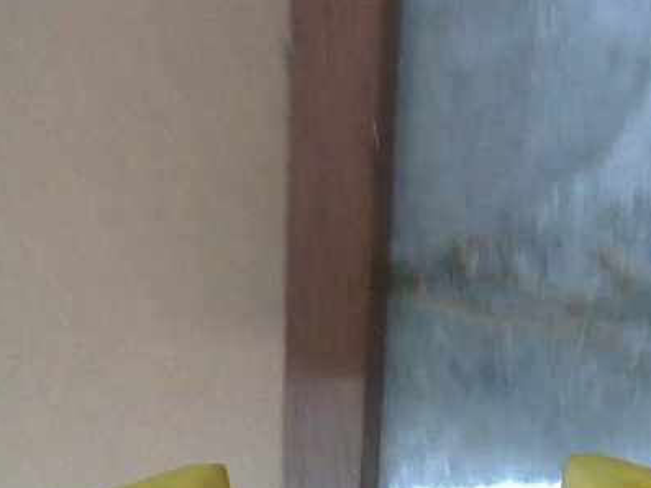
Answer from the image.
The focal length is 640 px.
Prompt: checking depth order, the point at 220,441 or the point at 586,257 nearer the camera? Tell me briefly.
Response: the point at 586,257

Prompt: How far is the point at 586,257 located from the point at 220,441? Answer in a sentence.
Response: I'd say 0.084 m.

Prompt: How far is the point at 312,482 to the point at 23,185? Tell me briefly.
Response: Around 0.086 m.

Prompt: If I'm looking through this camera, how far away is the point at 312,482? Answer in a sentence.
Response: The camera is 0.131 m from the point at 312,482.

